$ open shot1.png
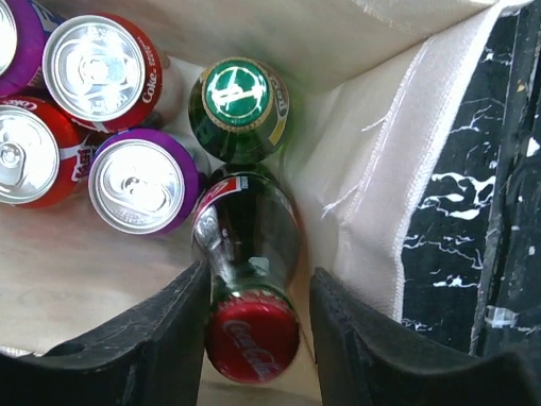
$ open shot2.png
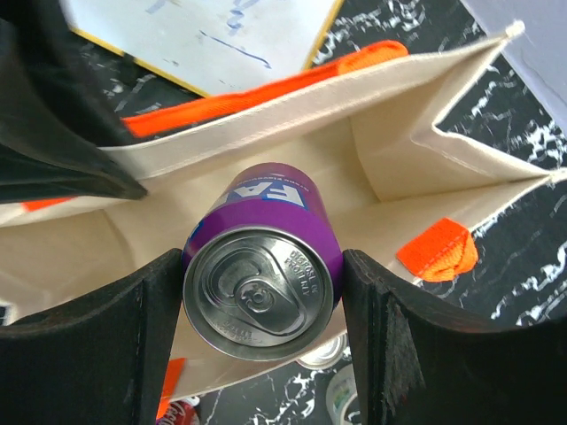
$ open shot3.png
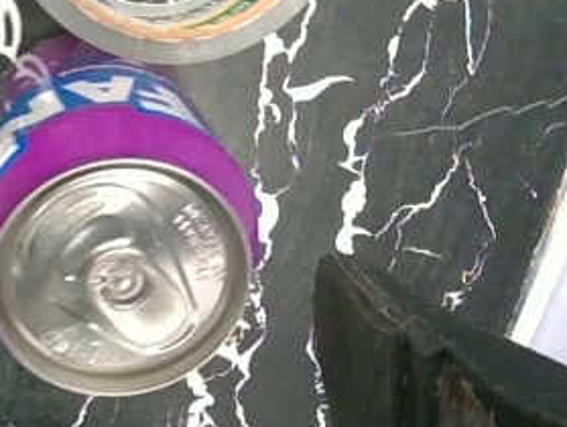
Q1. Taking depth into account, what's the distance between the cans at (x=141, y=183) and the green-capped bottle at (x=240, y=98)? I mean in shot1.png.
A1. Straight line: 9.9 centimetres.

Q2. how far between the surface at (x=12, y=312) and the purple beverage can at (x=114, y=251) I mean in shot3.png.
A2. It comes to 2.4 centimetres.

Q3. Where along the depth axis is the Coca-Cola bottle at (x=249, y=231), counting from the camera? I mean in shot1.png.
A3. Maybe 16.0 centimetres.

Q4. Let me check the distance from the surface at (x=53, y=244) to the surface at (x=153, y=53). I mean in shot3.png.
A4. Approximately 7.8 centimetres.

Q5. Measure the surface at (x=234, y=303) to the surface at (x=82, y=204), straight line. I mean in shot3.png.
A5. That's roughly 4.2 centimetres.

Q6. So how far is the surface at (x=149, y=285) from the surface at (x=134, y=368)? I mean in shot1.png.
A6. I'd say 16.2 centimetres.

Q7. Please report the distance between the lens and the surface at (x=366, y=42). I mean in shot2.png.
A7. Depth: 43.3 centimetres.

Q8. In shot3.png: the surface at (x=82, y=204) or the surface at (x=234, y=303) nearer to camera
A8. That's the surface at (x=82, y=204).

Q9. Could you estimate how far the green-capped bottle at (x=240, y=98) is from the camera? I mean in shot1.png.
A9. Roughly 16.2 centimetres.

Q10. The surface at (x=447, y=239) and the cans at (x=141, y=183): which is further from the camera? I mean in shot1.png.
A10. The surface at (x=447, y=239) is the more distant one.

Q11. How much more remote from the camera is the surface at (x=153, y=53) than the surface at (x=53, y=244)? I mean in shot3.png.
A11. It's 5.9 centimetres farther away.

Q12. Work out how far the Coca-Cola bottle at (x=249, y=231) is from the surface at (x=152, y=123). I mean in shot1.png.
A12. Best guess: 14.2 centimetres.

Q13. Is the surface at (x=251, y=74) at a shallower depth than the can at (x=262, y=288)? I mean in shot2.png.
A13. no

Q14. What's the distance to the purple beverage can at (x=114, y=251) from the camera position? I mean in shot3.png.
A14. The camera is 15.7 centimetres from the purple beverage can at (x=114, y=251).

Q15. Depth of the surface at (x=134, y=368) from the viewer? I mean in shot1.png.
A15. The camera is 7.0 centimetres from the surface at (x=134, y=368).

